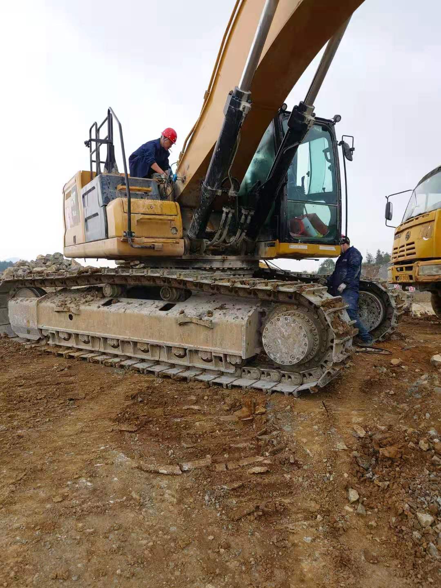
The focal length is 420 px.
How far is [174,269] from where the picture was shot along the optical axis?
5688 mm

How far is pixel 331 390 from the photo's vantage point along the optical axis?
181 inches

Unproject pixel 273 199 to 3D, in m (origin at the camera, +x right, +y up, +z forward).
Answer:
(0.68, 1.22, 5.44)

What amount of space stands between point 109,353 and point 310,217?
3501 millimetres

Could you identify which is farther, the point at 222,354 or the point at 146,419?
the point at 222,354

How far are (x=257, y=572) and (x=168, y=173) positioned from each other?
513 centimetres

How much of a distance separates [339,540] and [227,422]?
169 centimetres

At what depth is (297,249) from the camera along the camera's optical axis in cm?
566

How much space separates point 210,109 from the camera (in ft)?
17.3

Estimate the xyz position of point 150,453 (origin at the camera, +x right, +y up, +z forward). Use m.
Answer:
(-0.55, -1.25, 3.34)

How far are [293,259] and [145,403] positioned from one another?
9.61 feet

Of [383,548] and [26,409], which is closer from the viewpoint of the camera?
[383,548]

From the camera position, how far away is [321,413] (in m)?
4.01

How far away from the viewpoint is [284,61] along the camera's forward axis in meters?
4.13

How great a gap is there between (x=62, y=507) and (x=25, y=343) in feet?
18.2

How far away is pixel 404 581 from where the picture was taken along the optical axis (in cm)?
204

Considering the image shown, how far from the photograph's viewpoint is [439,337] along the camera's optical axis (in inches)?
315

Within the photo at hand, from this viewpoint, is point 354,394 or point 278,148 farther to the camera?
point 278,148

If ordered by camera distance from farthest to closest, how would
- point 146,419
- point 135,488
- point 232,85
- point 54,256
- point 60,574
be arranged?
point 54,256
point 232,85
point 146,419
point 135,488
point 60,574

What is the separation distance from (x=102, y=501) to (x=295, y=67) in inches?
163

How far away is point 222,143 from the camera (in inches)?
187

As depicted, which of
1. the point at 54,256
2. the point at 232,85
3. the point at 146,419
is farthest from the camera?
the point at 54,256

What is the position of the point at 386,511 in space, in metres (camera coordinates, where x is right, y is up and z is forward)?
(0.99, -1.30, 2.53)
